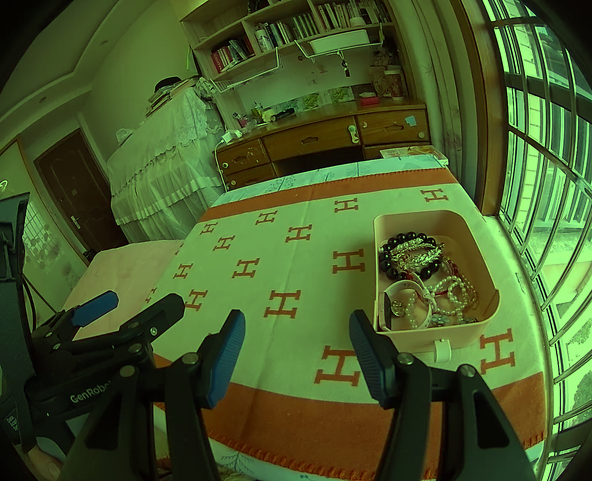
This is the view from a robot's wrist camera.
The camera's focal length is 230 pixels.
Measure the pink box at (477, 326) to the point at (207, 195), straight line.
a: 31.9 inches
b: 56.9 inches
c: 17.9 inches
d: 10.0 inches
b
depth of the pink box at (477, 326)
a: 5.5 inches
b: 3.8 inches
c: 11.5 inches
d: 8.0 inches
a
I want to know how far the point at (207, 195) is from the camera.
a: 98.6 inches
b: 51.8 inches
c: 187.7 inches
b
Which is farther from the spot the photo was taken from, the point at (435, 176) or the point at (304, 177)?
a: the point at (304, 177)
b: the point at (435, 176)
a
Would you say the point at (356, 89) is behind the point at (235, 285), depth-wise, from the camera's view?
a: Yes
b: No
a
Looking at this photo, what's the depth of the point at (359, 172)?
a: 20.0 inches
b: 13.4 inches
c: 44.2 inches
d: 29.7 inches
a
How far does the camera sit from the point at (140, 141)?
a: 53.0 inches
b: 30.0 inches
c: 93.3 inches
a
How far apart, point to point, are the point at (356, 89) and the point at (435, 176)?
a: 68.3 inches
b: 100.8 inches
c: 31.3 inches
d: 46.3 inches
d
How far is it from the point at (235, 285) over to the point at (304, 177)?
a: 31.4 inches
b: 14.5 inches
b
